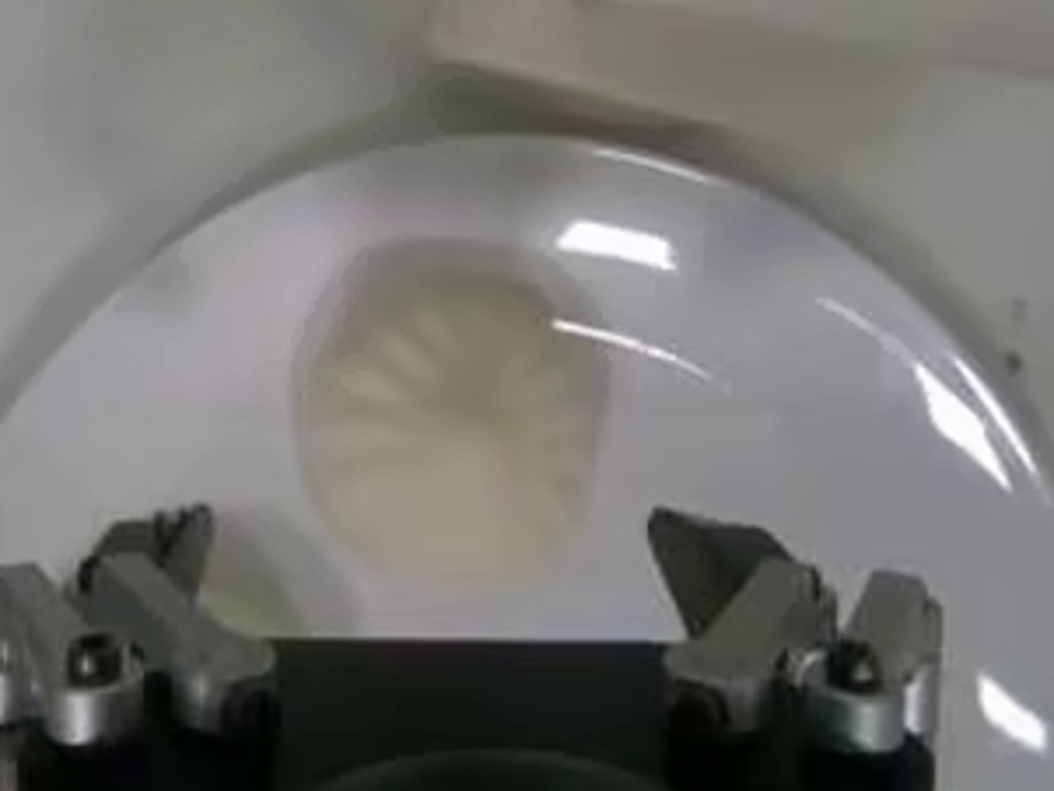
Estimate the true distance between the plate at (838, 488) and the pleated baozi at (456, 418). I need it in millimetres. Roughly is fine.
108 millimeters.

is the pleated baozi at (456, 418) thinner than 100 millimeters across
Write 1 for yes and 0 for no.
1

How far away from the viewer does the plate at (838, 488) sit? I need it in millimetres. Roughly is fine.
322 millimeters.

